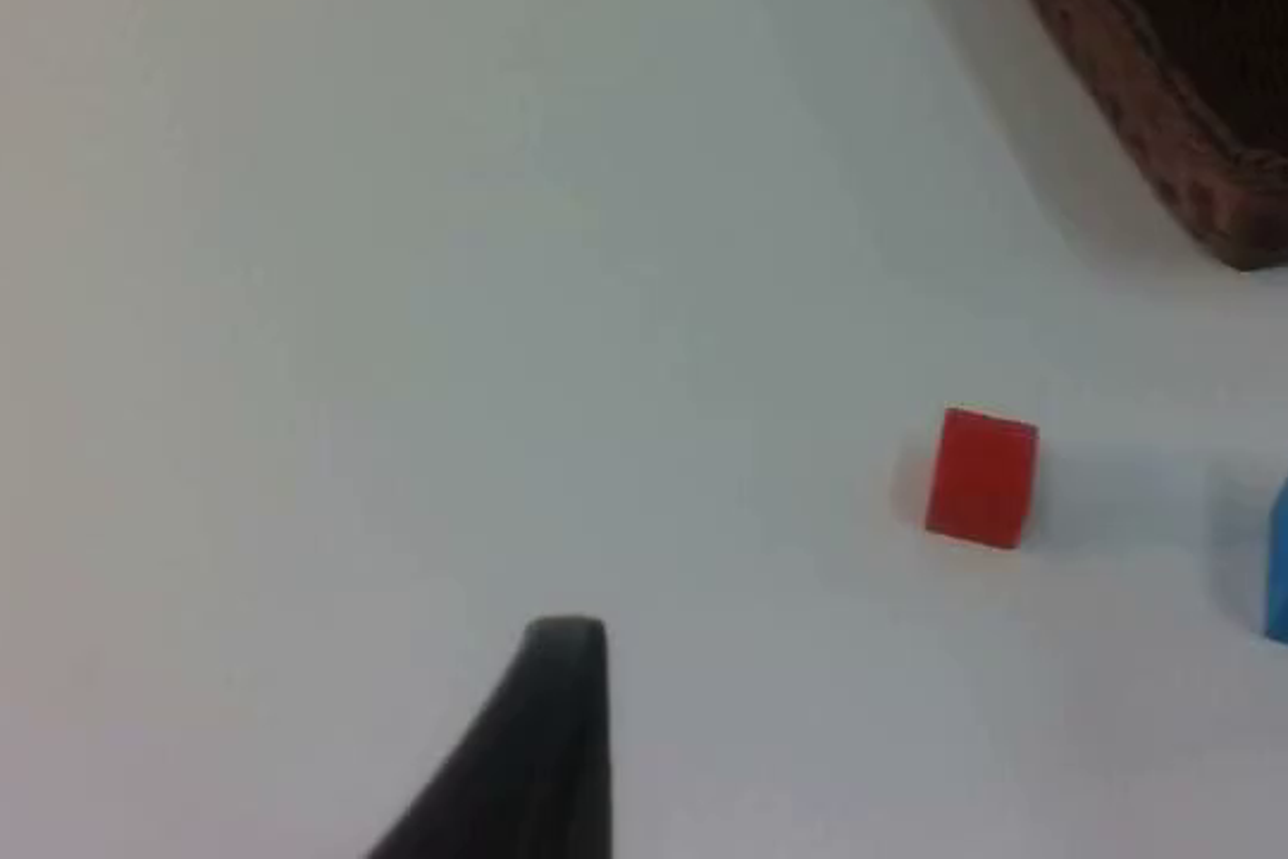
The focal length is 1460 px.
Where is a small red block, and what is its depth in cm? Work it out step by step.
Pixel: (986, 459)
Endpoints: (971, 539), (996, 418)
Size in pixels = √((996 - 971)² + (539 - 418)²) = 124 px
Physical size ≈ 3.9 cm
Distance = focal length × physical size / size in pixels = 1460 × 3.9 / 124 = 45.9 cm
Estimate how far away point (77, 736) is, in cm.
42.0
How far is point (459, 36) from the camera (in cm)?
61.9
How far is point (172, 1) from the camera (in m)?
0.634
